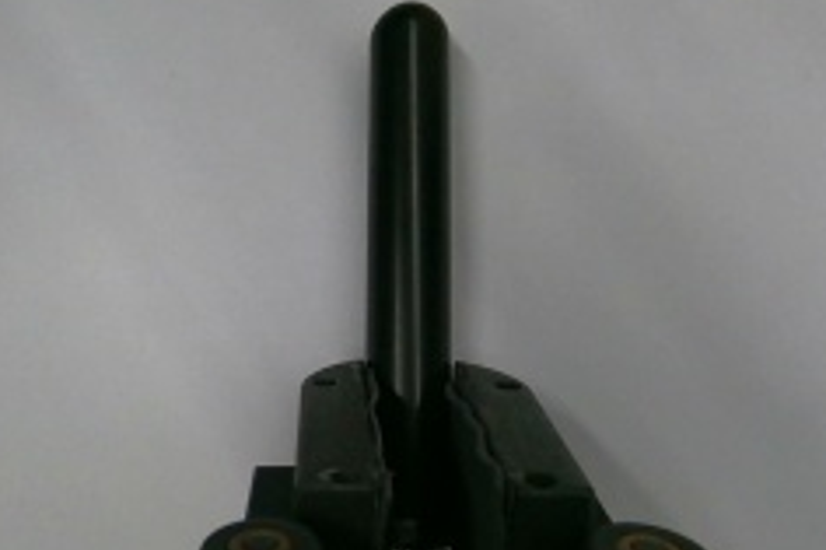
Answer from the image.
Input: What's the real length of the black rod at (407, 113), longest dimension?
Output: Around 0.063 m.
